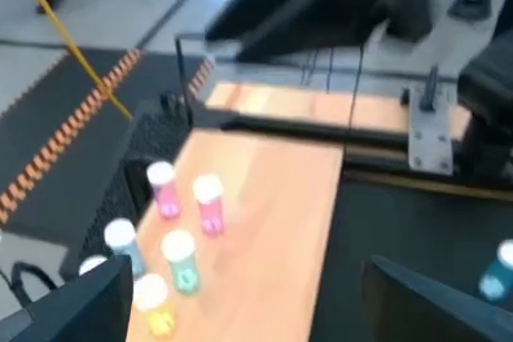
Input: Should a hand pushing the pink bottle at <159, 170> toward the gripper rest on its right side, camera's view?
Output: no
Input: Does the right half of the photo contain less or more of the white cap at <176, 242> than the left half?
Output: less
